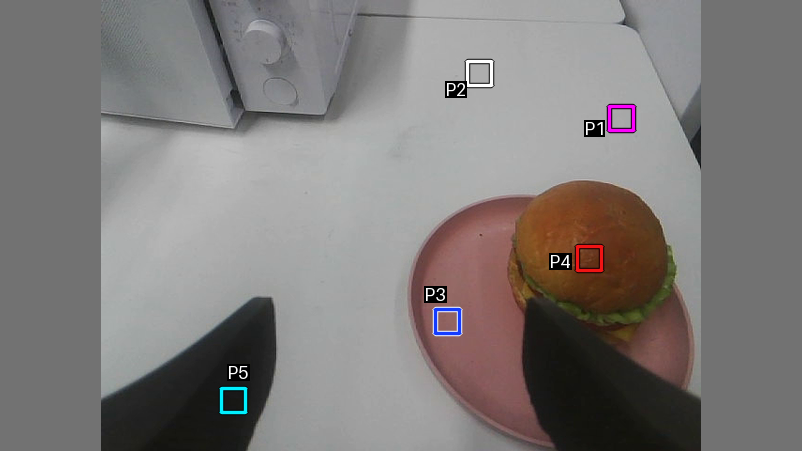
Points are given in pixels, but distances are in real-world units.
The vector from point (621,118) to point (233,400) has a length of five hundred forty-four millimetres.
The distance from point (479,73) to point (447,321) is three hundred forty-nine millimetres.
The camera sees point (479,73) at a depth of five hundred ninety-three millimetres.
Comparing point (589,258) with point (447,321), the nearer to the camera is point (589,258).
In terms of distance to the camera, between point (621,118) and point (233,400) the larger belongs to point (621,118).
